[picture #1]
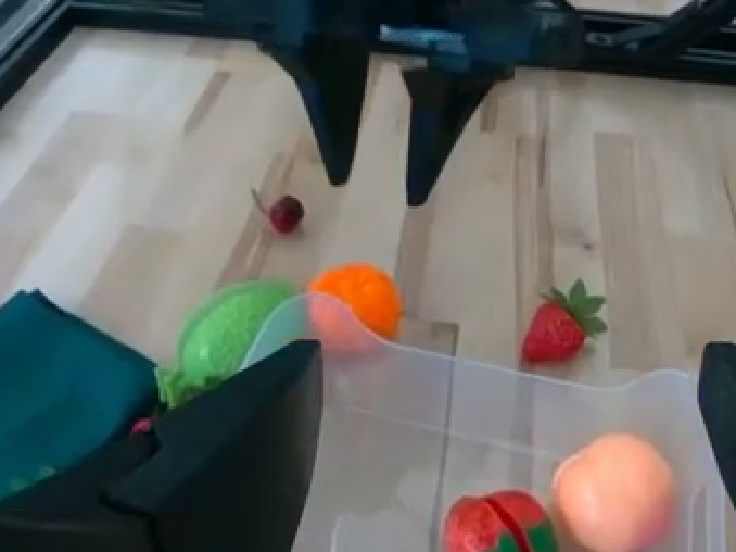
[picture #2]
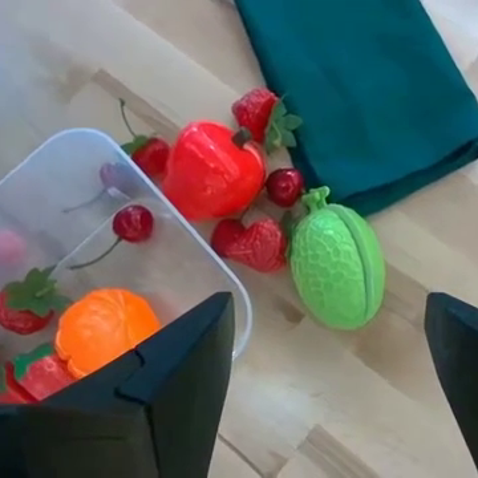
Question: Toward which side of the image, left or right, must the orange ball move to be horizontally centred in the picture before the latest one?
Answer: left

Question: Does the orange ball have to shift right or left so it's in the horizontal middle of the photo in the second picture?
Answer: right

